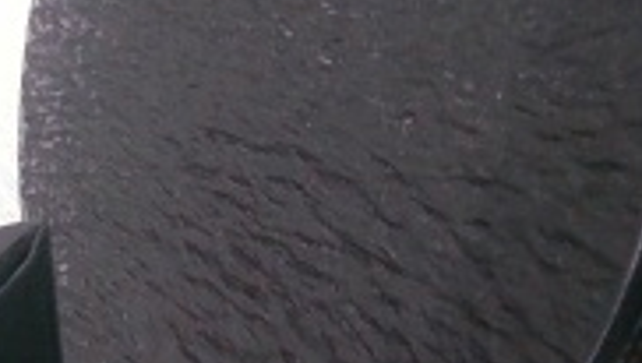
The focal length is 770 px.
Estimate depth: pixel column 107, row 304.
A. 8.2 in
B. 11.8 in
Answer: A. 8.2 in
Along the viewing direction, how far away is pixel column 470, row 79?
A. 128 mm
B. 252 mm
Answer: A. 128 mm
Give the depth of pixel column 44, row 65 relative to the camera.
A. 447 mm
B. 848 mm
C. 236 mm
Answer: C. 236 mm
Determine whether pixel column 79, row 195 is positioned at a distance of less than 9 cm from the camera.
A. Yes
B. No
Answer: B. No
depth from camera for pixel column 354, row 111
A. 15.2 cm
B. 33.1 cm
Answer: A. 15.2 cm
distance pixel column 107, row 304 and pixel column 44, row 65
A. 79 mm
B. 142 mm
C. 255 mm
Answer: A. 79 mm
